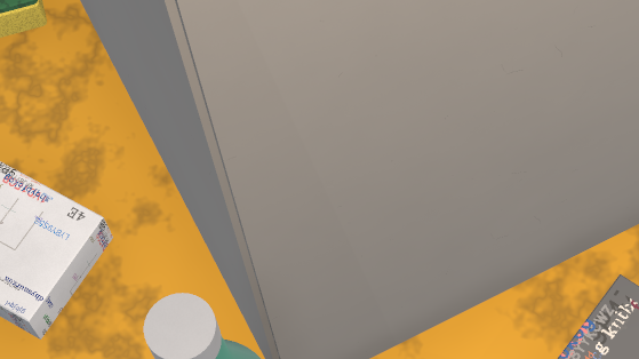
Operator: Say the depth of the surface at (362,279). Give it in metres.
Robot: 0.752 metres.
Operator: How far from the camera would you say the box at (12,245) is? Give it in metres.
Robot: 0.868 metres.
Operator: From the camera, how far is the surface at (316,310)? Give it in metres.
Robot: 0.756 metres.
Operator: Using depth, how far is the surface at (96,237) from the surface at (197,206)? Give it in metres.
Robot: 0.094 metres.
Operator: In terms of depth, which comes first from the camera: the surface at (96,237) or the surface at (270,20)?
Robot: The surface at (270,20).
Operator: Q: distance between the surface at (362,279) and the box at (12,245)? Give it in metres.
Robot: 0.230 metres.
